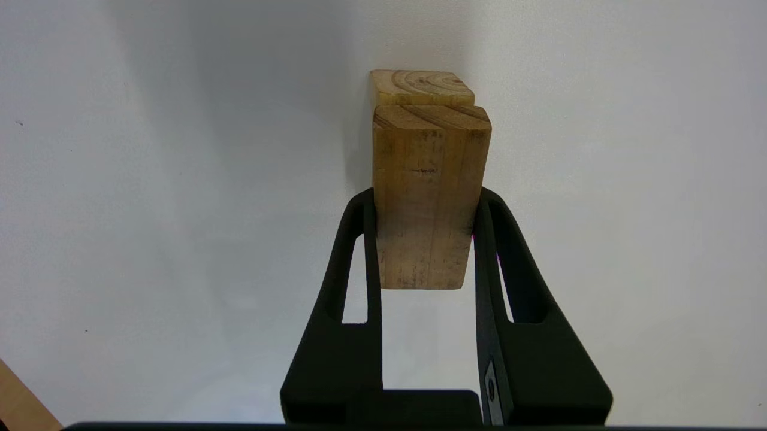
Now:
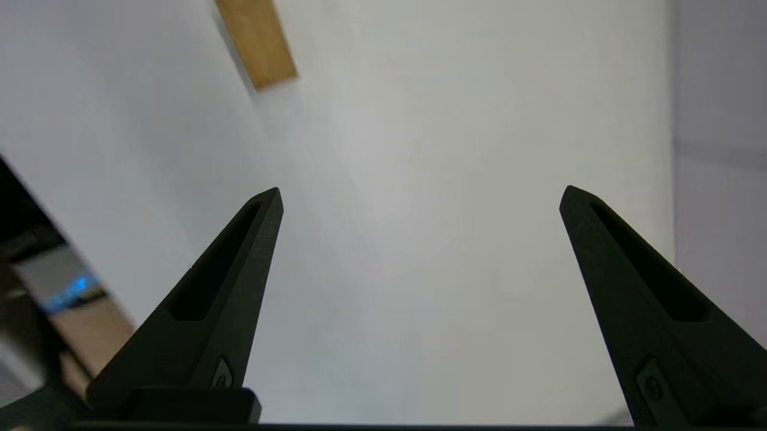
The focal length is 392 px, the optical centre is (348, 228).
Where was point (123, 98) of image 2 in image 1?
[202, 112]
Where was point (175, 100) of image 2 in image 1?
[271, 130]
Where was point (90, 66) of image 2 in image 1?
[167, 57]
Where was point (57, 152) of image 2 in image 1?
[90, 167]
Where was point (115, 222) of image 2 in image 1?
[146, 267]
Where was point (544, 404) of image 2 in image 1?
out of view
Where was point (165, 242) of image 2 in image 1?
[203, 299]
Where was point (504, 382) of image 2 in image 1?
out of view
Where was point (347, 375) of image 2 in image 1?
out of view
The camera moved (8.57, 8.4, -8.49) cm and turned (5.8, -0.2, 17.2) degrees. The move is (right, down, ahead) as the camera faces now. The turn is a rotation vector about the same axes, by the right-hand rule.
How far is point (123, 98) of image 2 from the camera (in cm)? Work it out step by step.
In image 1: (202, 112)
Lens distortion: too large to triangulate
Estimated depth ≈ 28.3 cm
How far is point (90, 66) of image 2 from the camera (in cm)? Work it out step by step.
In image 1: (167, 57)
Lens distortion: too large to triangulate
Estimated depth ≈ 26.7 cm
